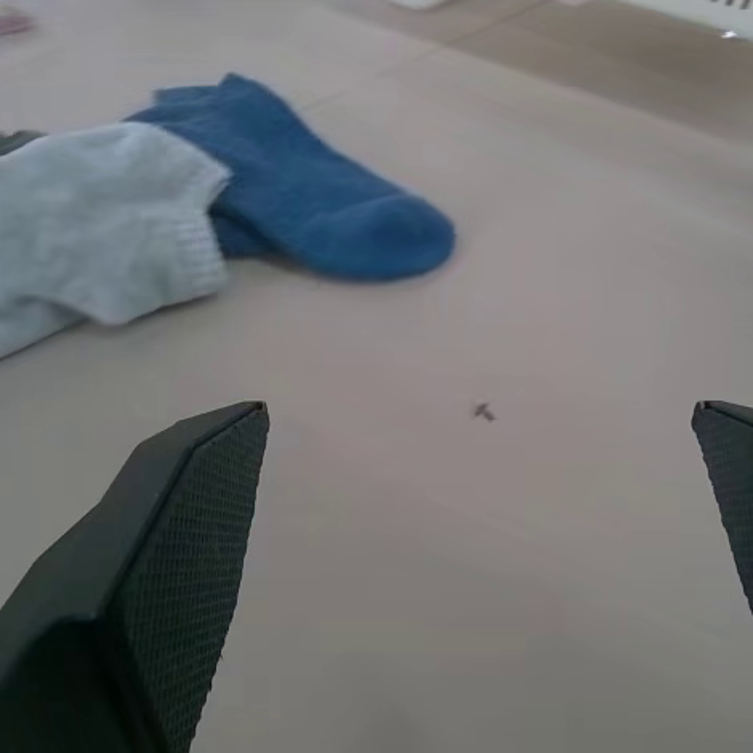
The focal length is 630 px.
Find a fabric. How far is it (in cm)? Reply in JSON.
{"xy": [47, 236], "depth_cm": 21.8}
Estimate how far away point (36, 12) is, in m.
0.434
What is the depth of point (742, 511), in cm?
8.7
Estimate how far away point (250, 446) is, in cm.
9.4
